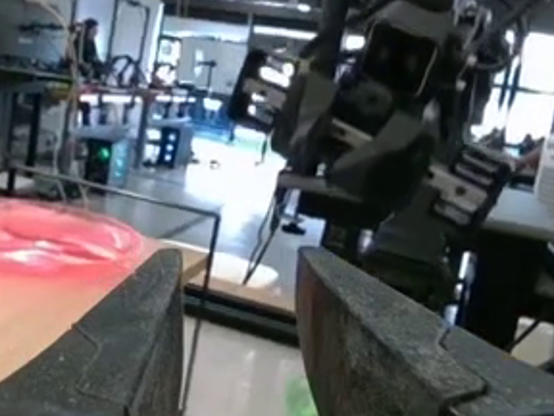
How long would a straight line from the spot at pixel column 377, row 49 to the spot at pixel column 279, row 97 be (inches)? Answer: My estimate is 2.8 in.
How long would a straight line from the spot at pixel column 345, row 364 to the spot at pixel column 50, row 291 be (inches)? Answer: My estimate is 12.6 in.
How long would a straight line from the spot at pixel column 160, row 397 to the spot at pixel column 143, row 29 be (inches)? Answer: My estimate is 203.4 in.
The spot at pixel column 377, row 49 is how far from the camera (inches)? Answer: The spot at pixel column 377, row 49 sits about 16.0 in away.
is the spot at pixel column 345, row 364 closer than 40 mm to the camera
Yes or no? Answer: no
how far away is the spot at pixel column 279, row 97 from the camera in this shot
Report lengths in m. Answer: Looks like 0.426 m.
